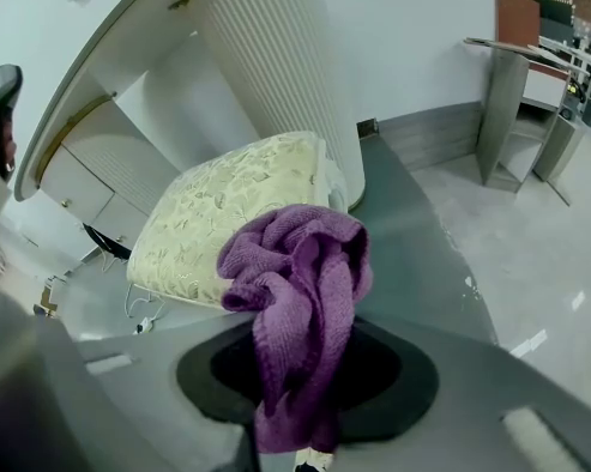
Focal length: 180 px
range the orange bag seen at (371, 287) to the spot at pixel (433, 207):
orange bag not visible
distant one of the spot at pixel (204, 207), the spot at pixel (377, 271):
the spot at pixel (377, 271)
range the spot at pixel (415, 155) to the spot at pixel (192, 89):
115.8cm
depth reading for the seat seen at (235, 217):
17.8cm
